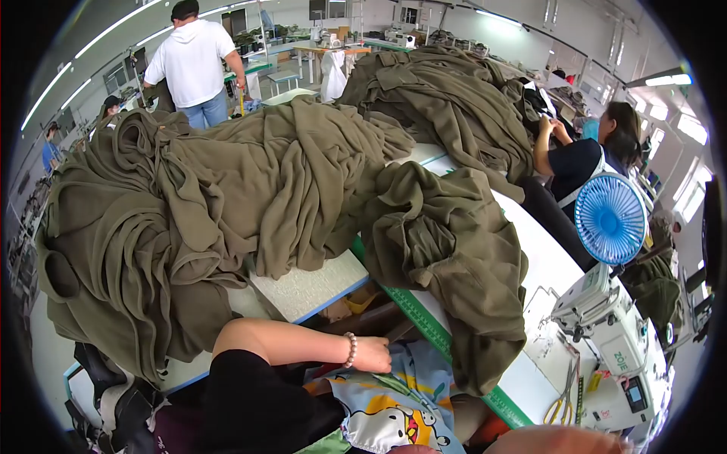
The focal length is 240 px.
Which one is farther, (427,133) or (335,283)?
(427,133)

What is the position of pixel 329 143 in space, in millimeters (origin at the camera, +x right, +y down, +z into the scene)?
(-78, -195, 482)

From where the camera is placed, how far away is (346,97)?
96.0cm

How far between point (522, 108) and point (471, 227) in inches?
41.70

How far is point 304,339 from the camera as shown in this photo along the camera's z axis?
1.136 ft

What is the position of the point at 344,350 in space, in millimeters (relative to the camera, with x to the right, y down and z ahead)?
(-34, 199, 357)

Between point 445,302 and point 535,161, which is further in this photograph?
point 535,161

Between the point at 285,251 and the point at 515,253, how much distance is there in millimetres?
470

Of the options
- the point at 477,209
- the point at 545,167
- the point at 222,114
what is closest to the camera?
the point at 477,209

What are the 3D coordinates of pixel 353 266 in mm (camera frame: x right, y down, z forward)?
(-21, 68, 463)

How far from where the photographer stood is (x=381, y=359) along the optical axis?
15.12 inches

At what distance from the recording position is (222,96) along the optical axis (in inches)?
50.37

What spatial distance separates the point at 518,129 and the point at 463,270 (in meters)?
0.706

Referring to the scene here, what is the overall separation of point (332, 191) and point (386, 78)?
563 millimetres

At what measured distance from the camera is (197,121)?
4.165ft

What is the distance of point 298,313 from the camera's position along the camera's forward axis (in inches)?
15.63

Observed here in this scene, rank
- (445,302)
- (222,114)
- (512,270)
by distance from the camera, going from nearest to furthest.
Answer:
(445,302), (512,270), (222,114)

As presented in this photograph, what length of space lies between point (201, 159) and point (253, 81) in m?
2.313

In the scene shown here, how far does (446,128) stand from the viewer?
66.6cm

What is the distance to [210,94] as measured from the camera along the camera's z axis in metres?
1.113

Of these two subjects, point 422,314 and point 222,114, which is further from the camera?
point 222,114

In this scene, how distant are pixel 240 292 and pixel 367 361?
277 millimetres

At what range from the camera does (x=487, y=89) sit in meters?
0.657
